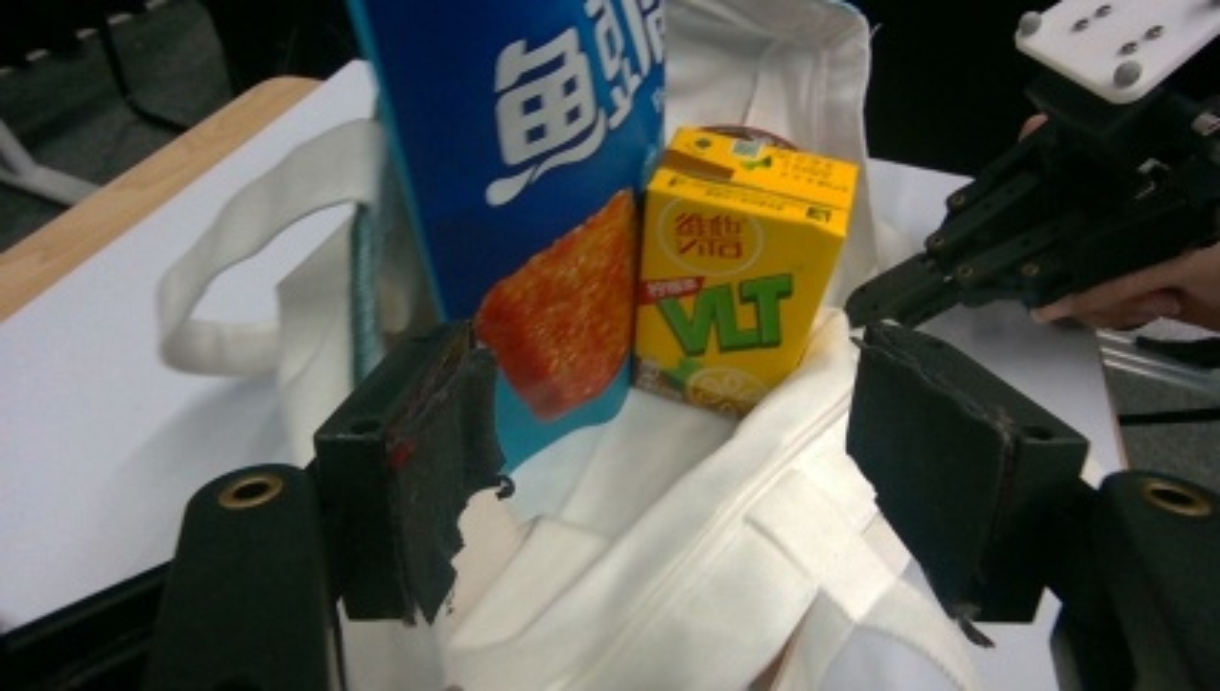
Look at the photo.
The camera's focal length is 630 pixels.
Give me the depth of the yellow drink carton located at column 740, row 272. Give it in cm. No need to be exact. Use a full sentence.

The range from the camera to the yellow drink carton located at column 740, row 272 is 21 cm.

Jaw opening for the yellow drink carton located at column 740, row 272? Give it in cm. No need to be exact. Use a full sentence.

The yellow drink carton located at column 740, row 272 measures 6 cm across.

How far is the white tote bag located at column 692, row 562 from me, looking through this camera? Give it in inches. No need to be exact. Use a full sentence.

In camera coordinates, the white tote bag located at column 692, row 562 has a depth of 6 in.

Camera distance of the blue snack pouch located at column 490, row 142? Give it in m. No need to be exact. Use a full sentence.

Measured from the camera, the blue snack pouch located at column 490, row 142 is 0.15 m away.

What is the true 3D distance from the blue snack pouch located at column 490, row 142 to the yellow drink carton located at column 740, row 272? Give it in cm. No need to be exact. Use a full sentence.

The straight-line distance between the blue snack pouch located at column 490, row 142 and the yellow drink carton located at column 740, row 272 is 10 cm.

